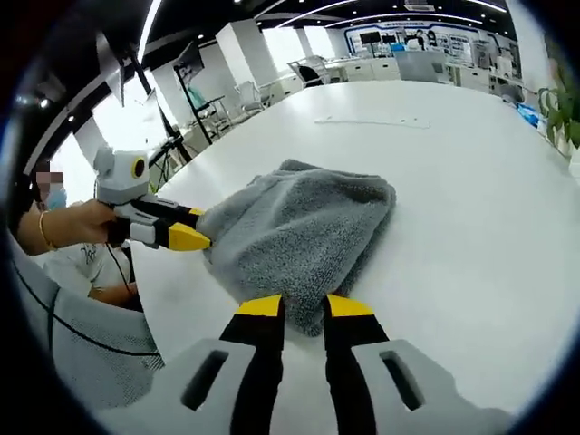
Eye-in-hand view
Checking the towel at (309, 227) against the surface at (234, 61), the farther from the camera turns out to be the surface at (234, 61).
Relative to the surface at (401, 301), the surface at (198, 277) is further back by 90 millimetres.
The surface at (323, 73) sits 2331 millimetres from the camera.
